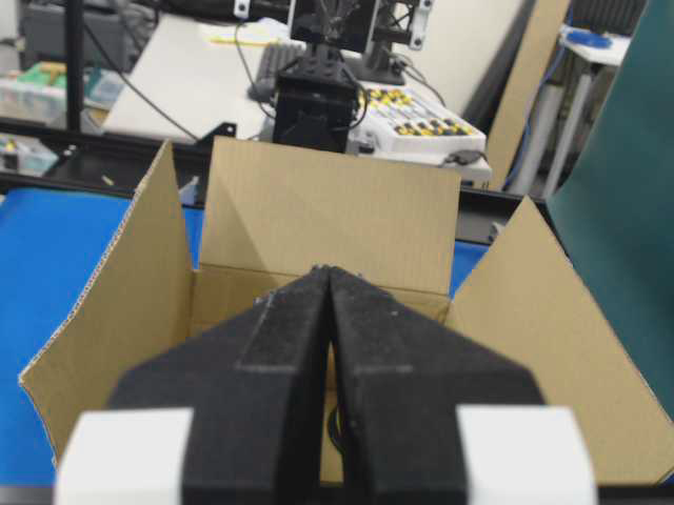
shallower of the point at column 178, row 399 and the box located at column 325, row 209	The point at column 178, row 399.
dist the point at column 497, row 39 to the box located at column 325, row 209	111 inches.
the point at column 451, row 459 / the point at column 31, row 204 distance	28 inches.
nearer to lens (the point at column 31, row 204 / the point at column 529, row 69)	The point at column 31, row 204.
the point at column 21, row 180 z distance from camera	29 inches.
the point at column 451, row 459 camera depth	3 inches.
